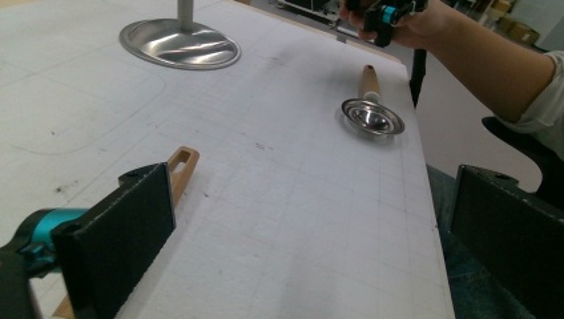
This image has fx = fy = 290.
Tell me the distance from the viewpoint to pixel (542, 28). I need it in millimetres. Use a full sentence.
The range from the camera to pixel (542, 28) is 3431 millimetres.

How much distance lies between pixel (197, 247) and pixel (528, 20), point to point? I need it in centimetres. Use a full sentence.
The estimated distance from pixel (528, 20) to pixel (197, 247) is 487.9 centimetres.

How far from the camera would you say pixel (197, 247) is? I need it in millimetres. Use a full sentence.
Relative to the camera, pixel (197, 247) sits at a depth of 174 millimetres.

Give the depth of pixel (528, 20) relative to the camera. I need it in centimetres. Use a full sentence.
Pixel (528, 20) lies at roughly 352.5 centimetres from the camera.

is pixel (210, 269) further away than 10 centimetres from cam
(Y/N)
Y

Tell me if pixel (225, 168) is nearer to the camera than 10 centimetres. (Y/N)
N

